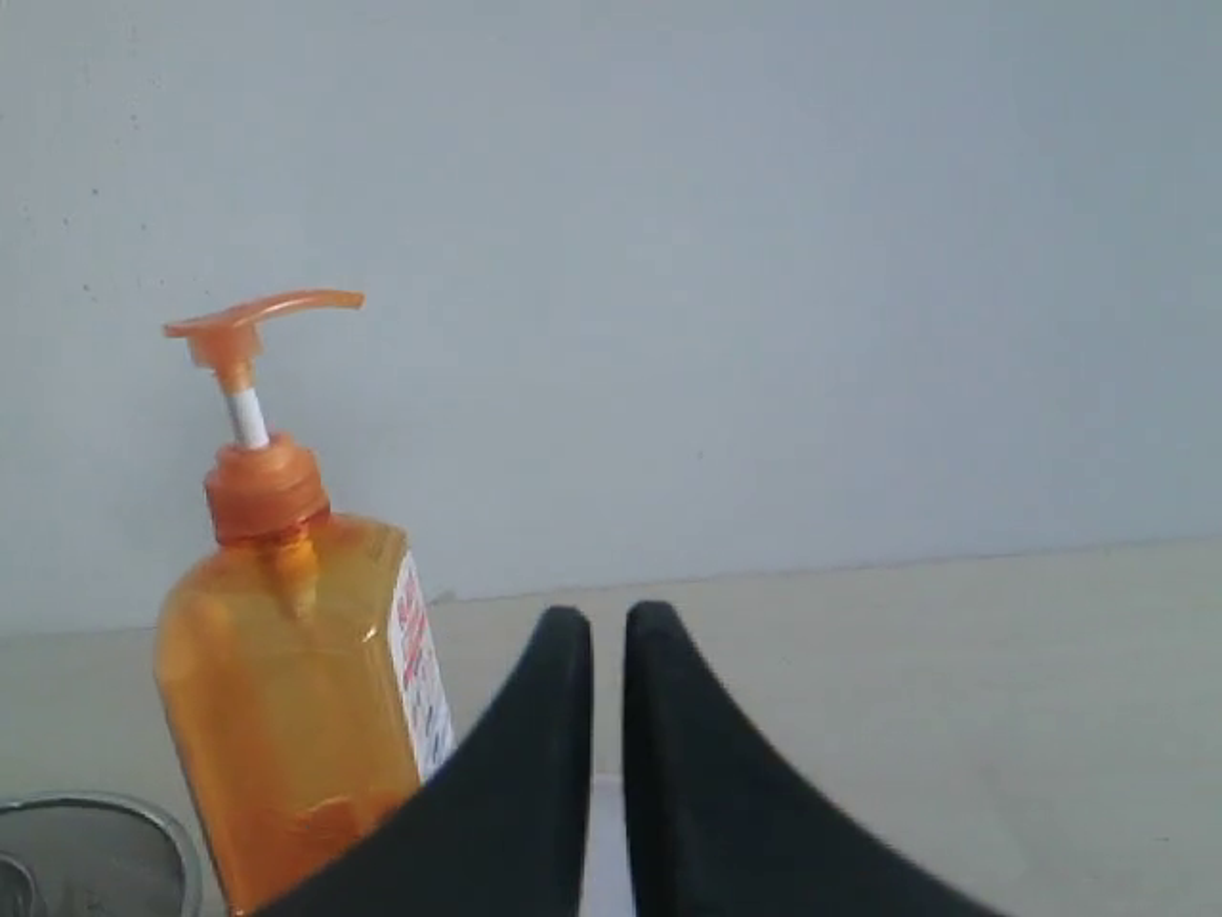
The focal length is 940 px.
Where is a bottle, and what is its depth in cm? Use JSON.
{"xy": [298, 682], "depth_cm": 28.3}
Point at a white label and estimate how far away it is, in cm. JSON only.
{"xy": [413, 654], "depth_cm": 33.0}
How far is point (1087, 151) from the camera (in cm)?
60.1
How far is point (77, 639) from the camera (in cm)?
79.9
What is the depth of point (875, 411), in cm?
67.6
